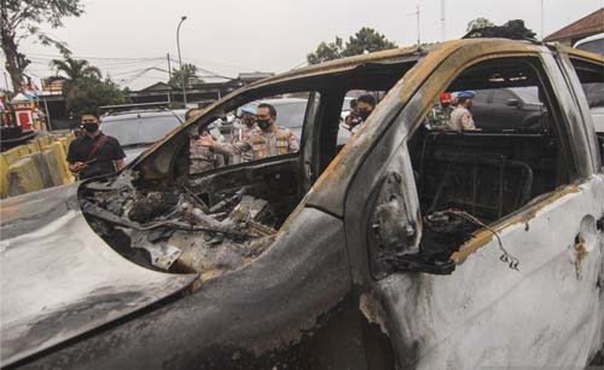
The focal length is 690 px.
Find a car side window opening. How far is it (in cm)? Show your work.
Pixel: (486, 160)
Edges: (377, 276), (541, 70)
Size in the image = sqrt((541 - 377)^2 + (276 - 70)^2) = 263 px
Actual size: about 86.8 cm
Depth = focal length * actual size / size in the image = 690 * 86.8 / 263 = 227.7 cm
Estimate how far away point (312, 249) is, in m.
1.404
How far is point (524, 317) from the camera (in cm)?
161.1
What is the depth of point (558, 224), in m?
1.707
